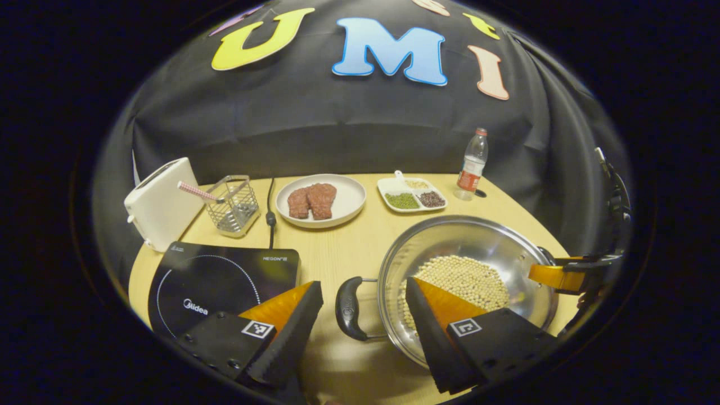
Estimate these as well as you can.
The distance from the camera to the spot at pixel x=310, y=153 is 20.9 in.
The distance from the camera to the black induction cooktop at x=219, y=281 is 6.8 in.
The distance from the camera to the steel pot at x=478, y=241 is 10.3 in.
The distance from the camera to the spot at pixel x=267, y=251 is 9.4 in.
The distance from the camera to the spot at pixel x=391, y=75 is 15.6 in.
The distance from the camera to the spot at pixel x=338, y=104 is 17.5 in.
